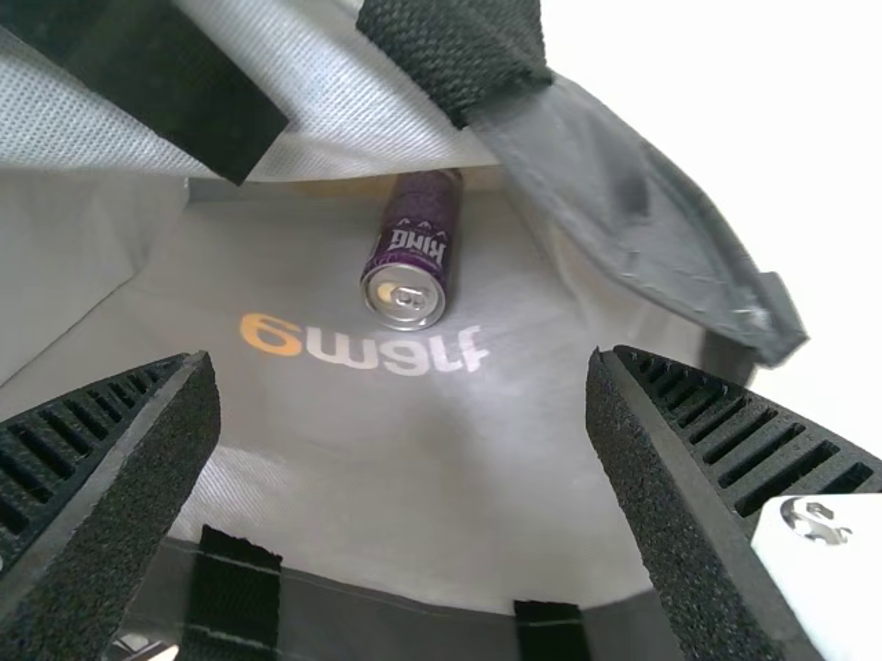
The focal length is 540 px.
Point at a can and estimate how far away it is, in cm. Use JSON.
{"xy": [405, 278], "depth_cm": 34.7}
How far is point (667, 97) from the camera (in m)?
0.35
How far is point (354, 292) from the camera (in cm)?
37.3
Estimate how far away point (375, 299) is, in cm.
35.5
